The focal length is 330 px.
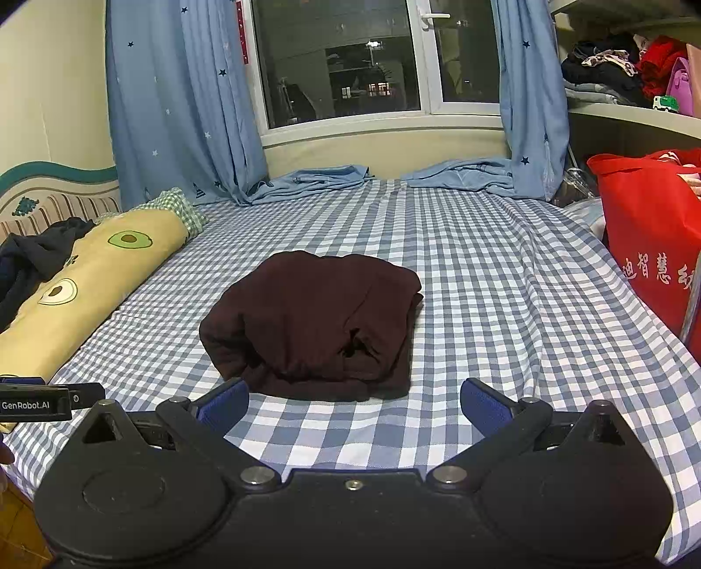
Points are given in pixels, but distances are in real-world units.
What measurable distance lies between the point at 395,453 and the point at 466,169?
1204mm

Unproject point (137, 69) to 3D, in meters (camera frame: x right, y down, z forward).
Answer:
(-1.139, -1.223, 1.098)

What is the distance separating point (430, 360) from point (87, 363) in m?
0.672

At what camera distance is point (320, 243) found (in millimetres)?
844

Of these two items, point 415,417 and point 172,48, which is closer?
point 415,417

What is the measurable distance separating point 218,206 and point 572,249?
4.750ft

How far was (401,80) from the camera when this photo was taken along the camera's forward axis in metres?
1.245

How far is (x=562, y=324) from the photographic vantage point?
451 millimetres

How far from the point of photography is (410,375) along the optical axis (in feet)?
1.352

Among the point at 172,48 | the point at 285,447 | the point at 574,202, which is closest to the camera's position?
the point at 285,447

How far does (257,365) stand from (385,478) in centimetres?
39.8

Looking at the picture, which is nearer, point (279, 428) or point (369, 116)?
point (279, 428)

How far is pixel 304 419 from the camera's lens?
36.9 centimetres

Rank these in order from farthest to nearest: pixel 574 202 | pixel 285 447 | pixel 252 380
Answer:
pixel 574 202, pixel 252 380, pixel 285 447

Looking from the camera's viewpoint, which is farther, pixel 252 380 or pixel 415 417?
pixel 252 380

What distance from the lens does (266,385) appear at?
0.412 meters

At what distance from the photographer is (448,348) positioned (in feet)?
1.478

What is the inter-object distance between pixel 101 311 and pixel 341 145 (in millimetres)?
1167

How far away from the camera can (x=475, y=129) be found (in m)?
1.218

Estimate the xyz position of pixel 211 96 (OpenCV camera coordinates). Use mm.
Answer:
(-612, -885, 1102)

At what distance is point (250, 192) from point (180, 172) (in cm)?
49.3

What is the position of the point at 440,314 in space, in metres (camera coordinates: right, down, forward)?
(0.139, 0.020, 0.521)

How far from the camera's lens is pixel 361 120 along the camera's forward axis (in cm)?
129.4
